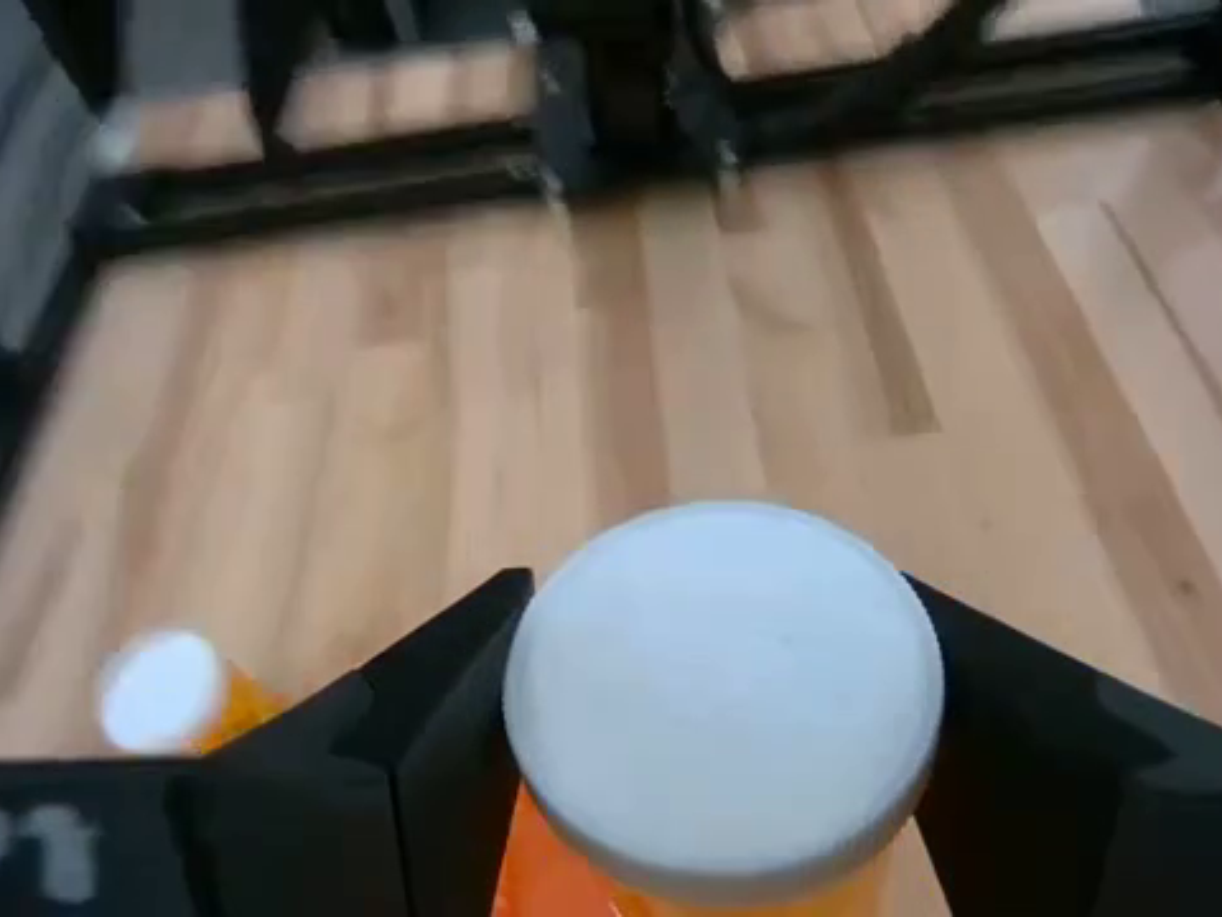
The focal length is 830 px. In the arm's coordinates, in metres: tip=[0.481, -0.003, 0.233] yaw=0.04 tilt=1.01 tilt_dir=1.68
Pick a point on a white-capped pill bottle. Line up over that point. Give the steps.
White-capped pill bottle: pixel (724, 668)
Spot straight below the gripper: (710, 609)
Error right in the picture ≈ 0.001 m
Error up in the picture ≈ -0.018 m
Picture right, in the arm's axes = (cos(yaw), sin(yaw)) = (cos(0.04), sin(0.04)) = (0.999, 0.040)
Picture up, in the arm's axes = (-sin(yaw), cos(yaw)) = (-0.040, 0.999)
Move = error right × picture right + error up × picture up = 0.001 × (0.999, 0.040) + (-0.018) × (-0.040, 0.999) = (0.002, -0.018) m
Target = tip + move = (0.481, -0.003) + (0.002, -0.018) = (0.483, -0.021) m
Distance to move = √(0.002² + (-0.018)²) = 0.018 m
Lined up before moving (within 0.02 m)? 0.018 < 0.02, so yes
